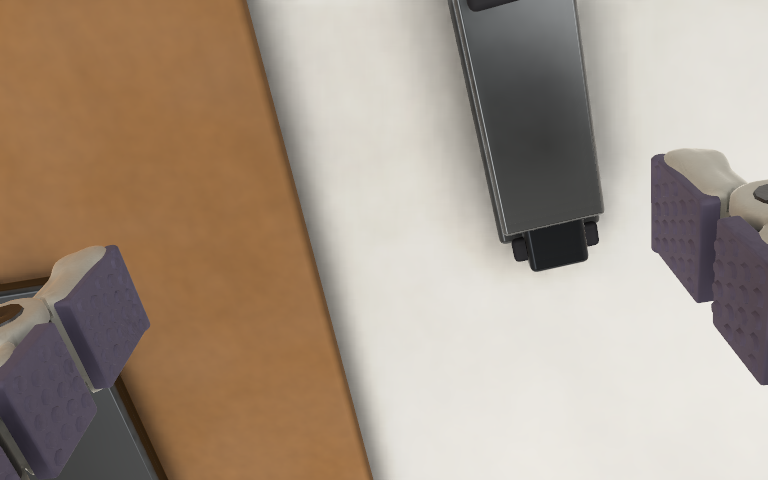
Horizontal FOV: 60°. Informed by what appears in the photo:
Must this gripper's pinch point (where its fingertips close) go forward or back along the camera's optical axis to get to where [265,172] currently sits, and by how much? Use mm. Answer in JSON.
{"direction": "forward", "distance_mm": 48}

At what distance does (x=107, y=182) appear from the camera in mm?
200

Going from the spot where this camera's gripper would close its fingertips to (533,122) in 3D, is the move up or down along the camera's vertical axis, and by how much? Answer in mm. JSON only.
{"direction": "up", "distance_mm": 33}

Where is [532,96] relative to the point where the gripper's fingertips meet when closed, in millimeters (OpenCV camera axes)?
(40, -39, 29)

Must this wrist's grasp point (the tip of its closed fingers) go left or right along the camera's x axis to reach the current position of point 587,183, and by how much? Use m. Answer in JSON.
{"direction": "right", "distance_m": 0.058}

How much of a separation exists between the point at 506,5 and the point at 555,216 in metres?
0.062

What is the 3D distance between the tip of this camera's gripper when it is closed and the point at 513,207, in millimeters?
59

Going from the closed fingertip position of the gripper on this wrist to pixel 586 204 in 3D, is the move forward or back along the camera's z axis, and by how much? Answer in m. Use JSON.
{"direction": "forward", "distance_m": 0.044}

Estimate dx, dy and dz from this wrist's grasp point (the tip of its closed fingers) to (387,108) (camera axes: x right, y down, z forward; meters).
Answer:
(0.001, -0.040, 0.049)

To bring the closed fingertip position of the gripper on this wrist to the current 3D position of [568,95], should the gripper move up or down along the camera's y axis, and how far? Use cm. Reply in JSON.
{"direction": "up", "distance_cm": 4.0}

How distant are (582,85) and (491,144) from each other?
0.028m

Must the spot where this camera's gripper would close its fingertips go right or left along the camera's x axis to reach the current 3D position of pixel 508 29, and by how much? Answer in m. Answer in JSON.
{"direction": "right", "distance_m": 0.032}

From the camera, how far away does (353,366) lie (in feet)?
0.796

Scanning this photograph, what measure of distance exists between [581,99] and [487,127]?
0.026 meters

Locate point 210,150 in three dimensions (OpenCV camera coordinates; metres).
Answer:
(-0.050, -0.026, 0.195)

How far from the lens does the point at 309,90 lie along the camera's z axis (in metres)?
0.196

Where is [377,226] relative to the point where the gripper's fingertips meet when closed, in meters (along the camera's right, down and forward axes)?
(-0.002, -0.005, 0.067)

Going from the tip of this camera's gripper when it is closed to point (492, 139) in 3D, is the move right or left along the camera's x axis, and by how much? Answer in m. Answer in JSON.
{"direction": "right", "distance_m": 0.030}

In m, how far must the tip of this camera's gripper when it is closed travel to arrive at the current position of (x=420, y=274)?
0.077

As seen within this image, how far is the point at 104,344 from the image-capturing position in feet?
0.457
